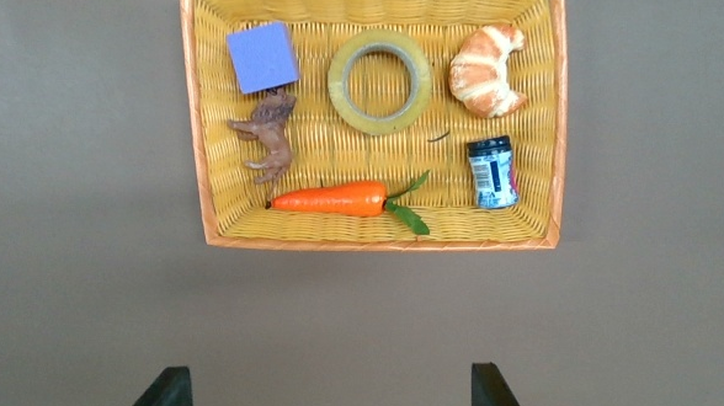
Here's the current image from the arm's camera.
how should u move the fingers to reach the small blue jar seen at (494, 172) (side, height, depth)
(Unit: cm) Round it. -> 16 to the right, 5 up, 37 forward
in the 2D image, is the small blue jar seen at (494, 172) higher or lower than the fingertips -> higher
